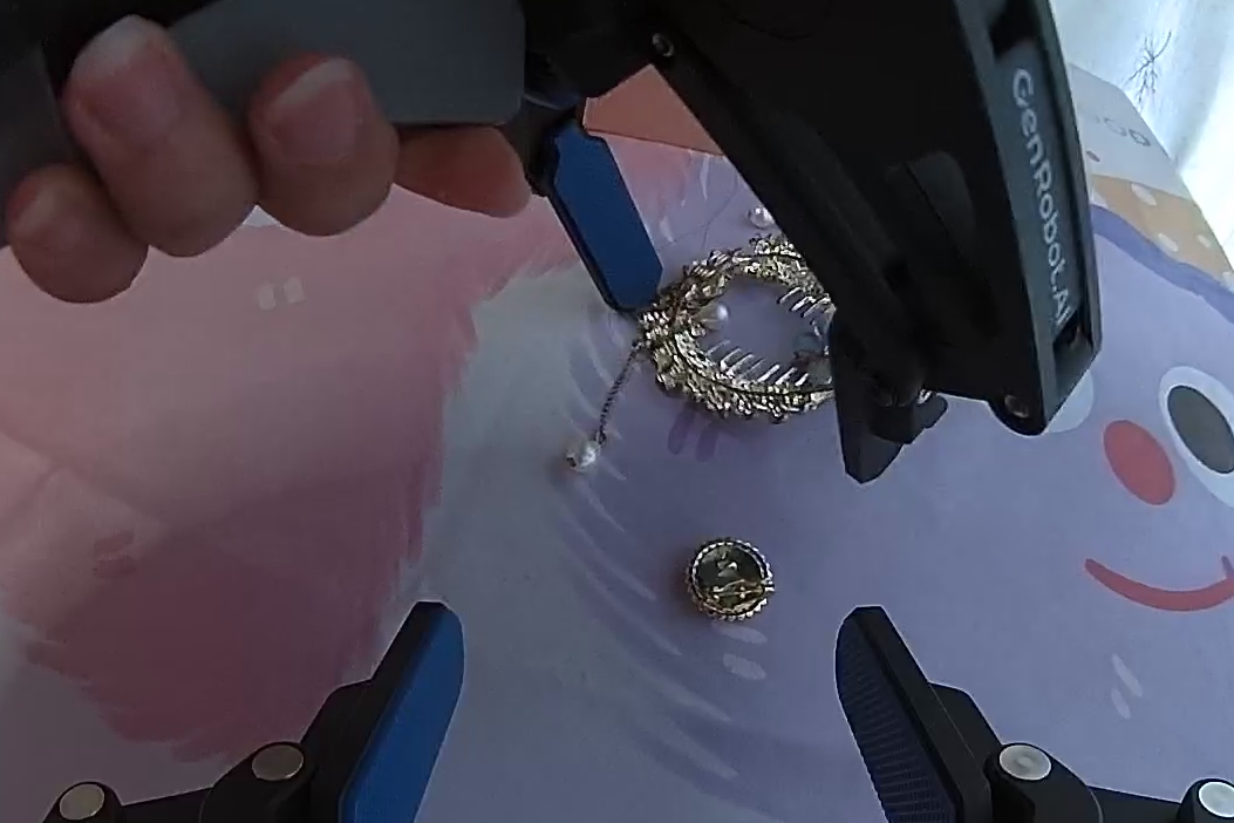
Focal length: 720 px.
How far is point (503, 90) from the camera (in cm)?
8.3
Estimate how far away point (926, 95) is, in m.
0.060
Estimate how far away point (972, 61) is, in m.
0.053
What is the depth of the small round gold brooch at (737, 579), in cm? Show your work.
Actual span ≈ 2.0 cm
Endpoints: (686, 579), (772, 579)
Span in pixels = 772 - 686 = 86 px
Distance = focal length · actual span / span in pixels = 720 · 2.0 / 86 = 16.7 cm
